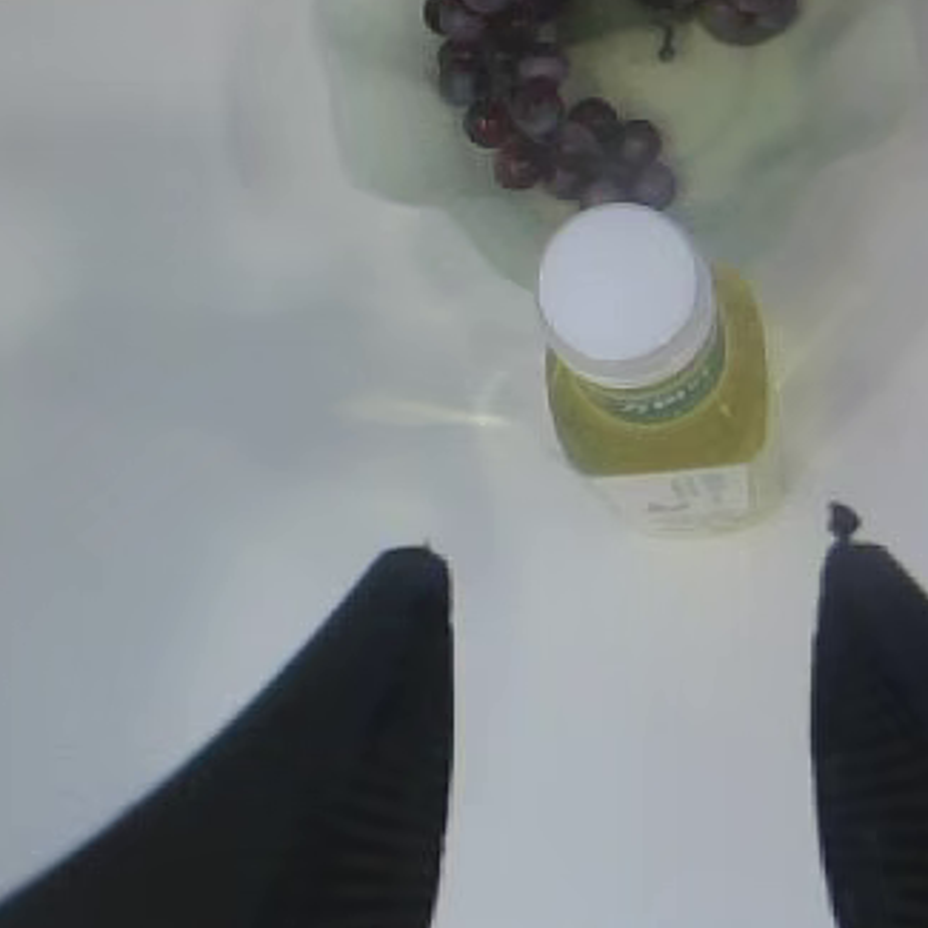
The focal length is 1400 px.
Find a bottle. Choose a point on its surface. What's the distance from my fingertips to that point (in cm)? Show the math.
Where the fingertips would meet: pixel (631, 649), depth: about 12.0 cm
Bottle: pixel (655, 361), depth: about 31.7 cm
Forward = object depth - fingertip depth = 31.7 - 12.0 = 19.7 cm
Right of the fingertips: about 0.9 cm
Down from the fingertips: about -1.3 cm
Total distance = sqrt(forward^2 + right^2 + down^2) = sqrt(19.7^2 + 0.9^2 + (-1.3)^2) = 19.8 cm
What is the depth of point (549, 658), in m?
0.49
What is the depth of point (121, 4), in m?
0.61
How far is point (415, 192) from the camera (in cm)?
54.2
